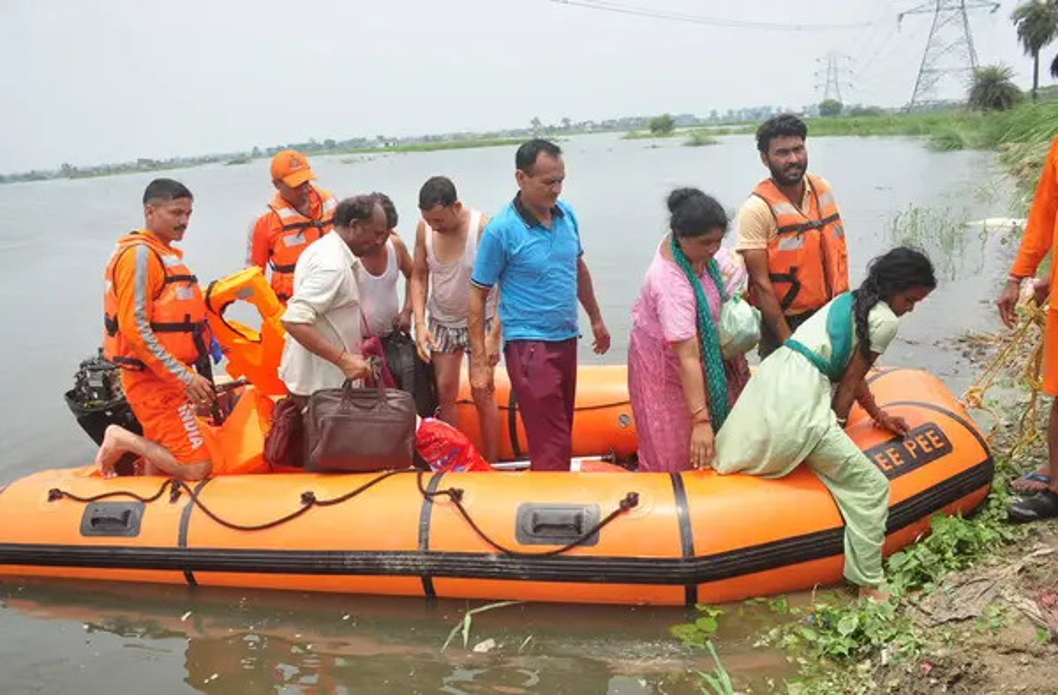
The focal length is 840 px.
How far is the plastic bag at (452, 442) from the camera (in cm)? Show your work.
Opposite edges: (419, 420), (491, 470)
Actual size: about 40.5 cm
Size in the image = sqrt((491 - 419)^2 + (470 - 420)^2) = 88 px
Depth = focal length * actual size / size in the image = 840 * 40.5 / 88 = 386.6 cm
